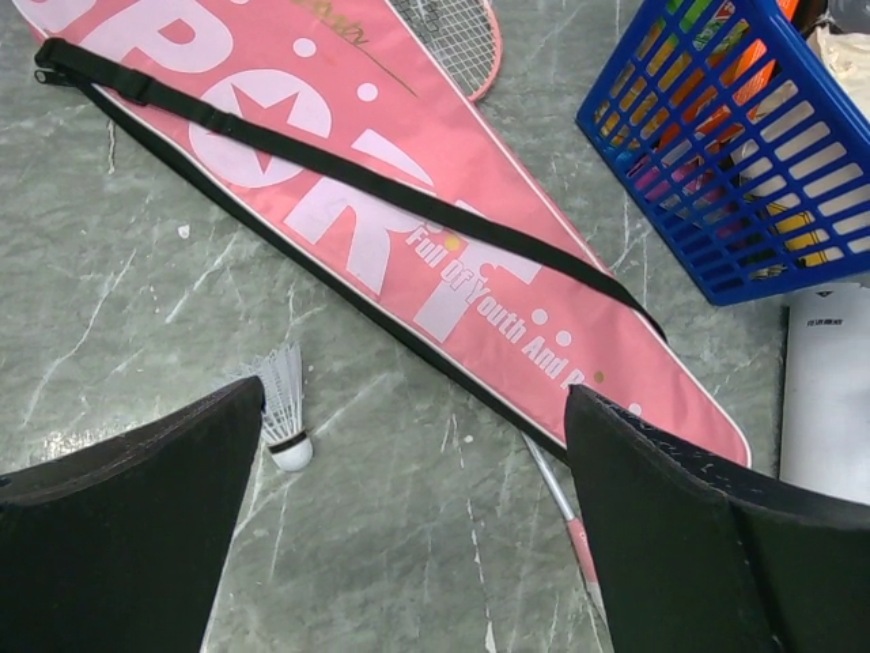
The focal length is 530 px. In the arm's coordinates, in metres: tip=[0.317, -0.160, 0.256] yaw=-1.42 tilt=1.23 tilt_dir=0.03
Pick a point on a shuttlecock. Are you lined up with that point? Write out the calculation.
Shuttlecock: at (279, 370)
Where the gripper would land if it went straight down: (322, 461)
Offset right in the image ~ -0.034 m
Offset up in the image ~ 0.060 m
Image right, in the arm's axes = (cos(yaw), sin(yaw)) = (cos(-1.42), sin(-1.42)) = (0.150, -0.989)
Image up, in the arm's axes = (-sin(yaw), cos(yaw)) = (0.989, 0.150)
Move = offset right * image right + offset up * image up = -0.034 * (0.150, -0.989) + 0.060 * (0.989, 0.150) = (0.054, 0.043) m
Goal = tip + move = (0.317, -0.160) + (0.054, 0.043) = (0.371, -0.117) m
Distance to move = sqrt(0.054**2 + 0.043**2) = 0.069 m
Lined up (within 0.02 m)? 0.069 >= 0.02, so no
